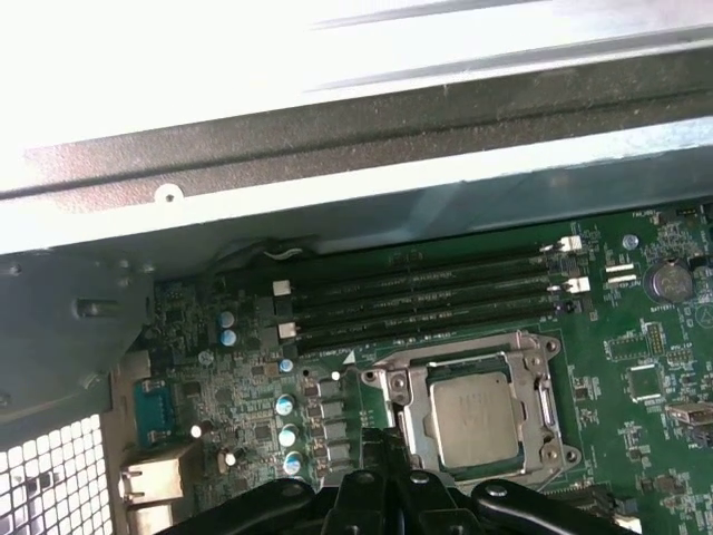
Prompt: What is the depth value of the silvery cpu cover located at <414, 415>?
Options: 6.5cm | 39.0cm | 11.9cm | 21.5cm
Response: 21.5cm

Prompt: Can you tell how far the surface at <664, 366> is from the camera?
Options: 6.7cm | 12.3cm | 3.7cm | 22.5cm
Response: 22.5cm

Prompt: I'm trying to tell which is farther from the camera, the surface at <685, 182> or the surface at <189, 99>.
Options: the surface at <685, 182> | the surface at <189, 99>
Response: the surface at <189, 99>

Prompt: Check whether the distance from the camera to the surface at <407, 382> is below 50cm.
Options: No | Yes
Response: Yes

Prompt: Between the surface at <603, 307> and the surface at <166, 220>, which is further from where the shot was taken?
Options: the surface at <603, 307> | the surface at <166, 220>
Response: the surface at <603, 307>

